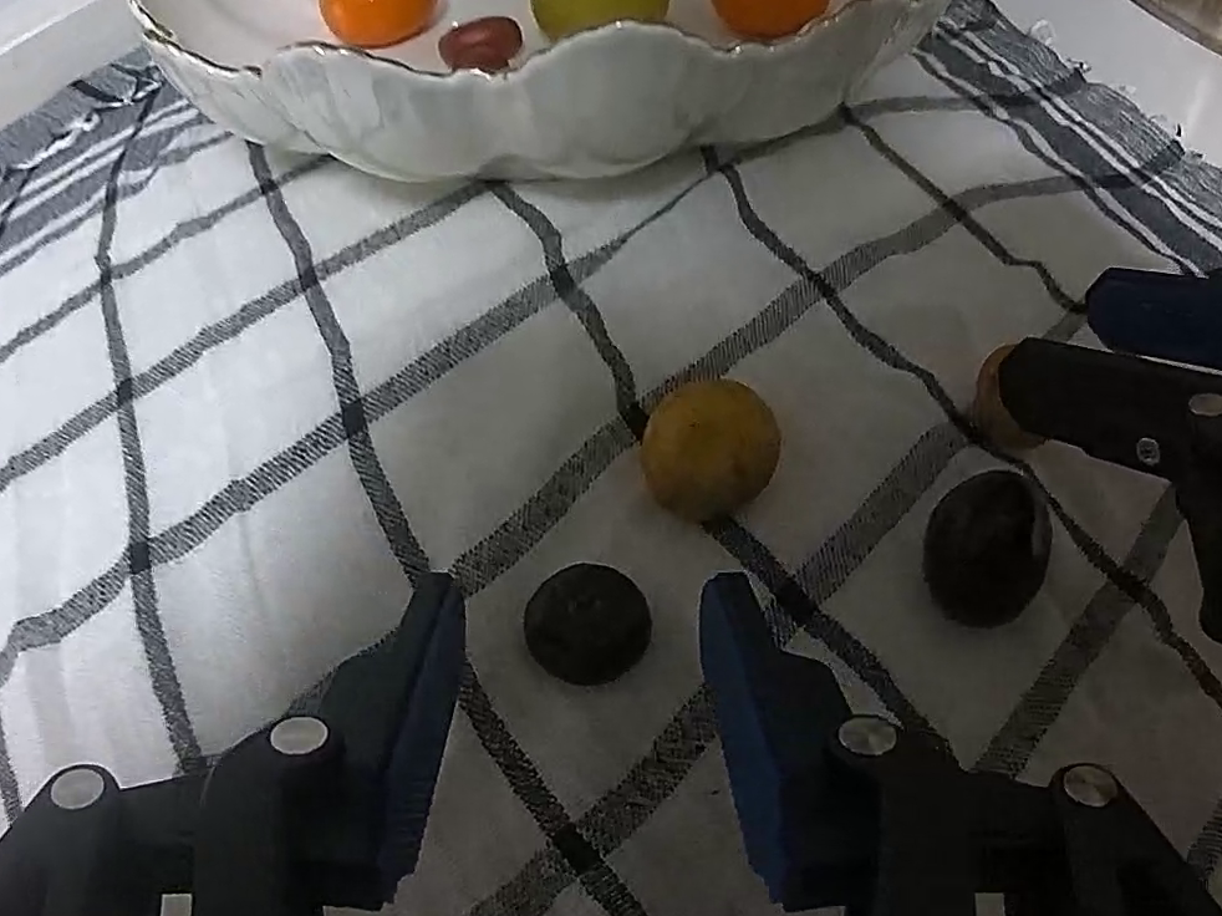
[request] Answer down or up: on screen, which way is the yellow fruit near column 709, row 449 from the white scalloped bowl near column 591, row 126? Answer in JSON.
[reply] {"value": "down"}
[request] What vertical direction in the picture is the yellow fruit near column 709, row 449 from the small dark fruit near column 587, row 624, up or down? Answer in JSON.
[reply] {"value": "up"}
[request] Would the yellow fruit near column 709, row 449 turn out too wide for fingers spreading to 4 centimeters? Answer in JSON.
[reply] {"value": false}
